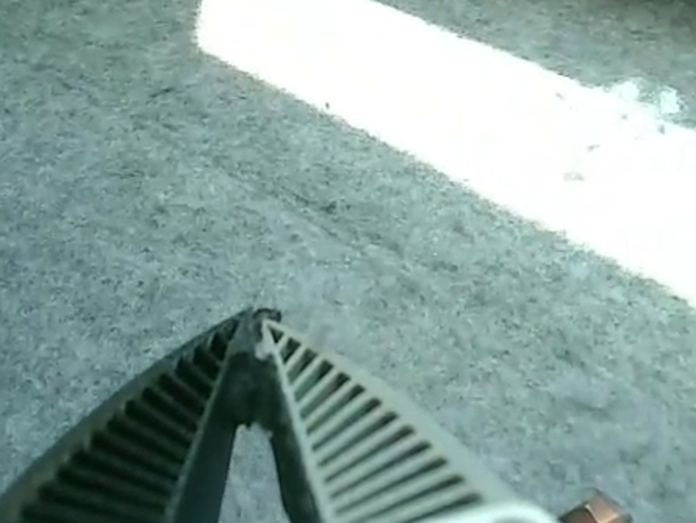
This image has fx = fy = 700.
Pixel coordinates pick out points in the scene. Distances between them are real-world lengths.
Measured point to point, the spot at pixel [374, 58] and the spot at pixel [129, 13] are 4.5 in apart.
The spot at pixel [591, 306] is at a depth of 9.6 in.
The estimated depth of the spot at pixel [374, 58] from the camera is 12.1 in.
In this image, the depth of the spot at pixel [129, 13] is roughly 12.3 in.
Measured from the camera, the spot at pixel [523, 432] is 8.5 in away.
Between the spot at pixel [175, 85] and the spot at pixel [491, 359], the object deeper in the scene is the spot at pixel [175, 85].
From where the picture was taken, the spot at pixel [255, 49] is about 12.0 in away.
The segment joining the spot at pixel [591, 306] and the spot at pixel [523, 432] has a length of 2.1 in.
